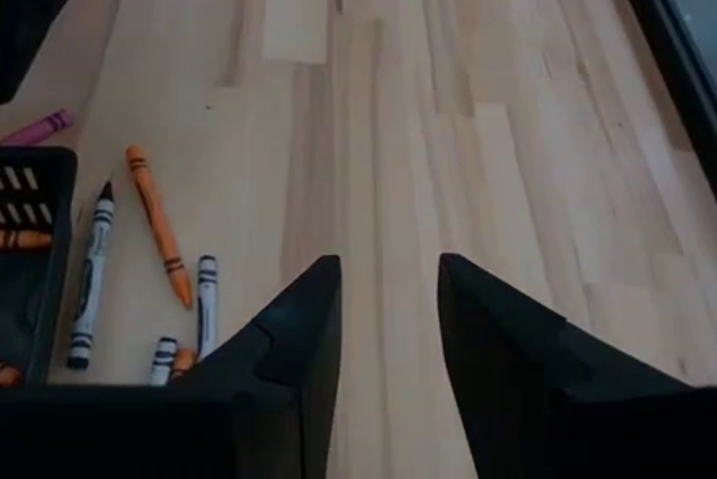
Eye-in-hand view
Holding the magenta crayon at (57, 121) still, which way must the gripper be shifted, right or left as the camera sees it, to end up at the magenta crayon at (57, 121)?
Left.
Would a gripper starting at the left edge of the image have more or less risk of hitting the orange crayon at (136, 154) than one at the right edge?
More.
